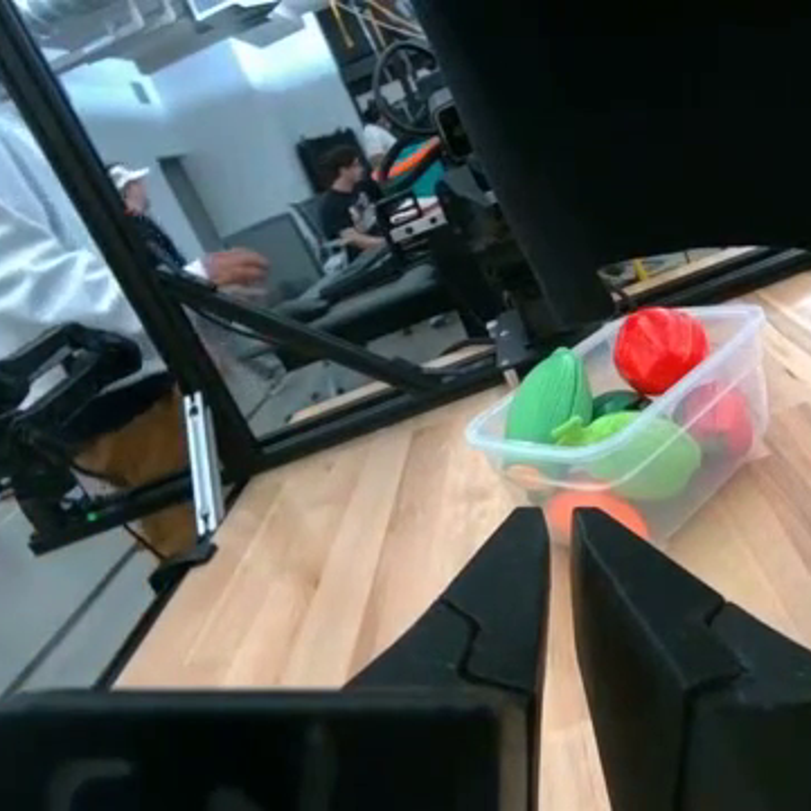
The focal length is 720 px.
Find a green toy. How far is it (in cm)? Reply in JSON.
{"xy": [550, 402], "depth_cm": 42.6}
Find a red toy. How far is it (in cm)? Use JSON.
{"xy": [661, 348], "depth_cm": 44.3}
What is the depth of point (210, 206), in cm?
453.5
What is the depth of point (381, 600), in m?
0.460
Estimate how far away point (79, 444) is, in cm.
85.5
